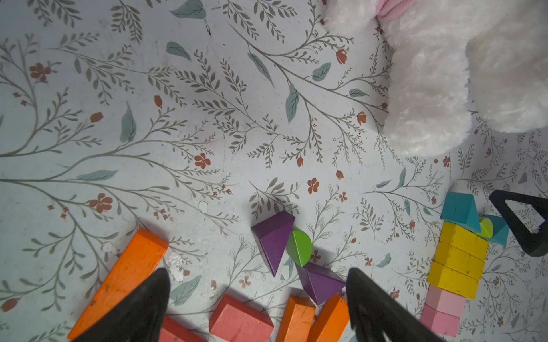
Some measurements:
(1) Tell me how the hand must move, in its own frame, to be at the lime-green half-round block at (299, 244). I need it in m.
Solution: In the end effector's own frame, reaching the lime-green half-round block at (299, 244) takes a move of 0.038 meters right, 0.060 meters down and 0.075 meters forward.
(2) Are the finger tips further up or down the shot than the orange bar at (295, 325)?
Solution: In the shot, the finger tips appear further up.
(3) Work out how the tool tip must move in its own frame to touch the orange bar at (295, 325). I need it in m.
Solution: Approximately 0.038 meters right, 0.145 meters down and 0.050 meters forward.
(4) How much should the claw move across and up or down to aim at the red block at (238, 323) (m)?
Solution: Correction is 0.021 meters left and 0.123 meters down.
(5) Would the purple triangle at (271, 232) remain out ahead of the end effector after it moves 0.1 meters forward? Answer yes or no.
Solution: no
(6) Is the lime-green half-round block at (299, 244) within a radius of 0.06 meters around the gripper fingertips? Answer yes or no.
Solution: no
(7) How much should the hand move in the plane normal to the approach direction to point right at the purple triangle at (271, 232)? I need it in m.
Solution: The in-plane displacement from the gripper axis to the purple triangle at (271, 232) amounts to 0.010 meters right and 0.044 meters down.
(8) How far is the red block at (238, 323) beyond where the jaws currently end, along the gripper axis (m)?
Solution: Something like 0.041 meters.
